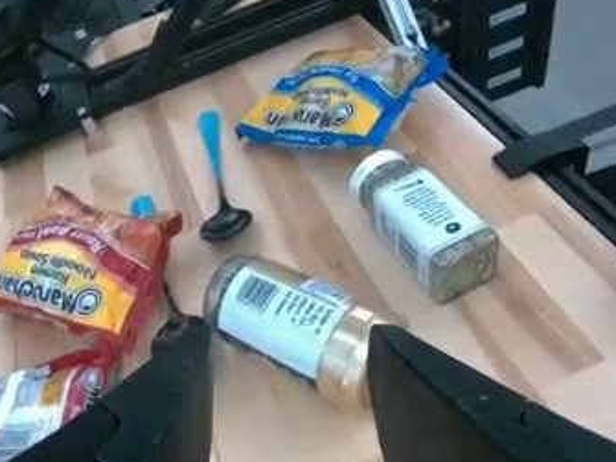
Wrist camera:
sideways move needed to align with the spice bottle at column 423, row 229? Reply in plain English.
Estimate: 3.9 in right.
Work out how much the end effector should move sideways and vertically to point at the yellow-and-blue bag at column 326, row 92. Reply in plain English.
2.1 in right and 0.4 in up, roughly.
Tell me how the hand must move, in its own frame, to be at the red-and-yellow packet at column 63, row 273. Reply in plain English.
The gripper should go 5.4 in left, 4.0 in down and 11.4 in forward.
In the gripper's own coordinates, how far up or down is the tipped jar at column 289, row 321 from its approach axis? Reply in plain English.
The up/down move of the end effector in its own frame that lines it up with the tipped jar at column 289, row 321 is 3.7 in down.
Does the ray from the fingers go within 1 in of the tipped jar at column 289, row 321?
No
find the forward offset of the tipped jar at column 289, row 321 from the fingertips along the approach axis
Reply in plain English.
The tipped jar at column 289, row 321: 7.8 in.
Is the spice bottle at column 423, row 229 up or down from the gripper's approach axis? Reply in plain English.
To aim directly at the spice bottle at column 423, row 229, the end effector must shift, in its own frame, down.
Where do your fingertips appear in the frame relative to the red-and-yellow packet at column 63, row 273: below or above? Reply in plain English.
The fingertips appear below the red-and-yellow packet at column 63, row 273 in the frame.
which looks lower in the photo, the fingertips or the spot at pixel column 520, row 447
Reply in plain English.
The spot at pixel column 520, row 447 is lower in the photo.
